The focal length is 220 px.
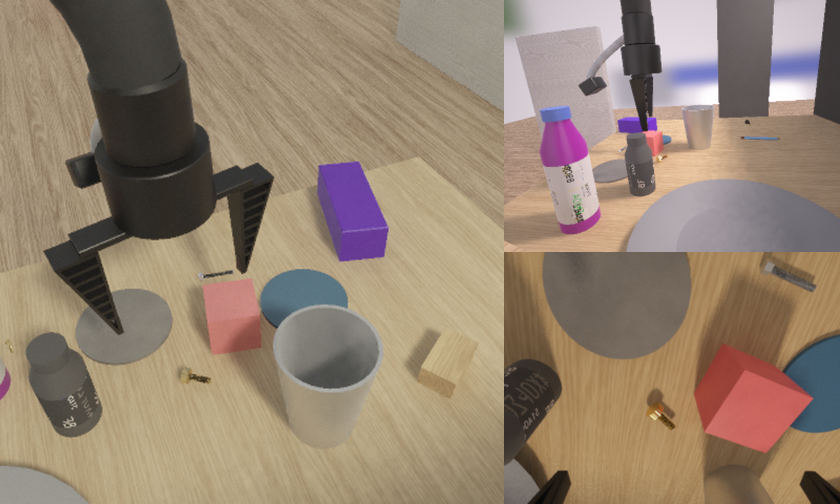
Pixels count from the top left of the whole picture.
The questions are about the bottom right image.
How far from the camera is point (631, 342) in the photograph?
0.157 m

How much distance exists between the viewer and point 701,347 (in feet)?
0.545

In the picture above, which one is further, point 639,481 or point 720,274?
point 639,481

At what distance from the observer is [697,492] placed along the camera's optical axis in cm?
24.0

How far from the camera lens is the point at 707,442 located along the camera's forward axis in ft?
0.684

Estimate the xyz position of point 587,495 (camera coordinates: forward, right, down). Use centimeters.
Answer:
(23.4, -9.1, 12.7)

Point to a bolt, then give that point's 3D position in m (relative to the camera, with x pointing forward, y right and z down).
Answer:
[656,413], at (0.174, -0.012, 0.028)

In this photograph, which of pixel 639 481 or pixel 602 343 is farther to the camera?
pixel 639 481

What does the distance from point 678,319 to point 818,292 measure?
0.312ft

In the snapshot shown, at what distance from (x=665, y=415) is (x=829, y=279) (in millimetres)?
150

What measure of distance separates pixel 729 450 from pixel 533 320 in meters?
0.197

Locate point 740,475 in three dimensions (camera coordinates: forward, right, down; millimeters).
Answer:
(209, 63, 90)

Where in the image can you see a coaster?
(618, 299)

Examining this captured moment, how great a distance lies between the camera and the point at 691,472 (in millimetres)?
225

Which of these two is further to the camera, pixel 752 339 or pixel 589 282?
pixel 752 339

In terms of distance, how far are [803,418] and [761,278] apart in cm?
12.3

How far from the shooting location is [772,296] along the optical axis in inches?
6.02

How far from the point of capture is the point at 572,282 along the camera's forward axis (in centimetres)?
13.7

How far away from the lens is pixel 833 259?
0.476 feet

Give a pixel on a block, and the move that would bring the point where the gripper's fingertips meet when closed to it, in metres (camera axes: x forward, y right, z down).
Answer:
(747, 399), offset (0.027, 0.038, -0.034)
